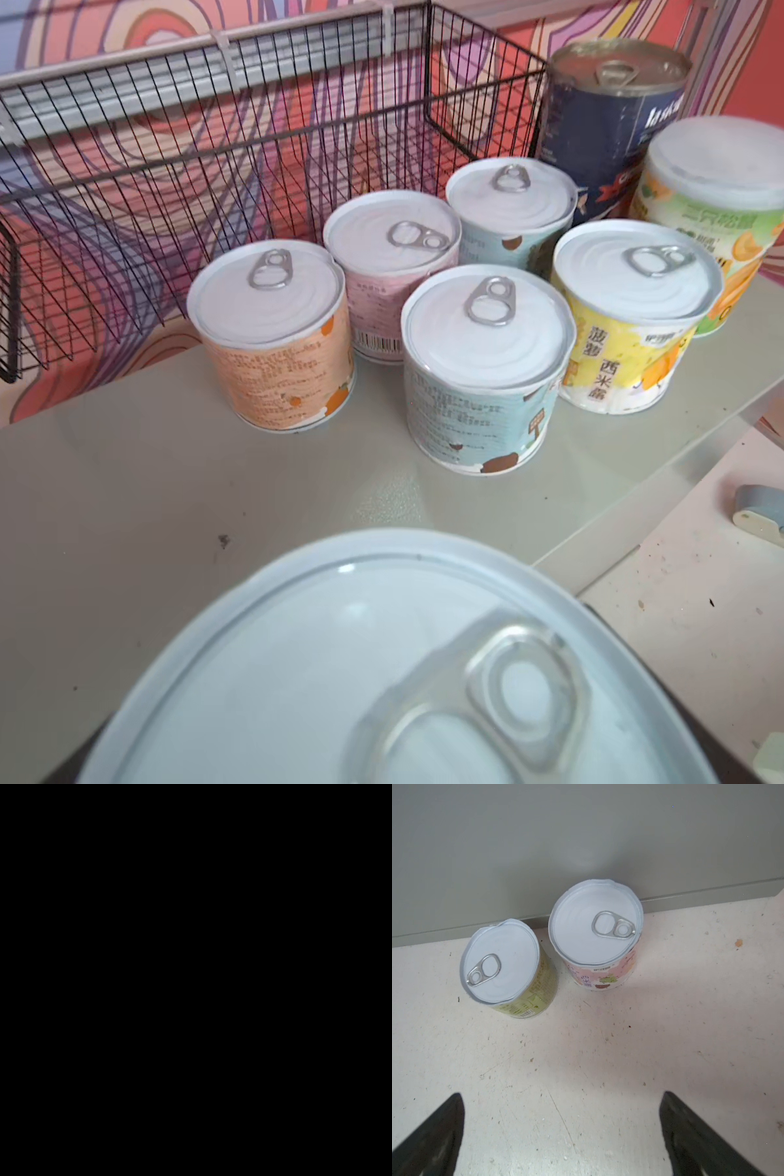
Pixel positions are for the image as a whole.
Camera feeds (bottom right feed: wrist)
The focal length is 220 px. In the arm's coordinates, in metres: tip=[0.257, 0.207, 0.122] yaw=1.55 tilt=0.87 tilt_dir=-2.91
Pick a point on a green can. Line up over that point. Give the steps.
Green can: pixel (501, 964)
Going straight down, the gripper lands at: (591, 1086)
Offset right in the picture ~ -0.062 m
Offset up in the picture ~ 0.092 m
Picture right, in the arm's axes = (cos(yaw), sin(yaw)) = (cos(1.55), sin(1.55)) = (0.021, 1.000)
Picture up, in the arm's axes = (-sin(yaw), cos(yaw)) = (-1.000, 0.021)
Move = offset right * picture right + offset up * picture up = -0.062 * (0.021, 1.000) + 0.092 * (-1.000, 0.021) = (-0.093, -0.060) m
Goal = tip + move = (0.257, 0.207) + (-0.093, -0.060) = (0.164, 0.147) m
Distance to move = sqrt((-0.093)**2 + (-0.060)**2) = 0.111 m
Lined up to begin with (within 0.02 m)? 0.111 >= 0.02, so no
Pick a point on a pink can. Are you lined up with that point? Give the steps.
Pink can: pixel (596, 926)
Going straight down, the gripper lands at: (591, 1086)
Offset right in the picture ~ 0.020 m
Offset up in the picture ~ 0.112 m
Picture right, in the arm's axes = (cos(yaw), sin(yaw)) = (cos(1.55), sin(1.55)) = (0.021, 1.000)
Picture up, in the arm's axes = (-sin(yaw), cos(yaw)) = (-1.000, 0.021)
Move = offset right * picture right + offset up * picture up = 0.020 * (0.021, 1.000) + 0.112 * (-1.000, 0.021) = (-0.112, 0.022) m
Goal = tip + move = (0.257, 0.207) + (-0.112, 0.022) = (0.145, 0.229) m
Distance to move = sqrt((-0.112)**2 + 0.022**2) = 0.114 m
Lined up (within 0.02 m)? 0.114 >= 0.02, so no
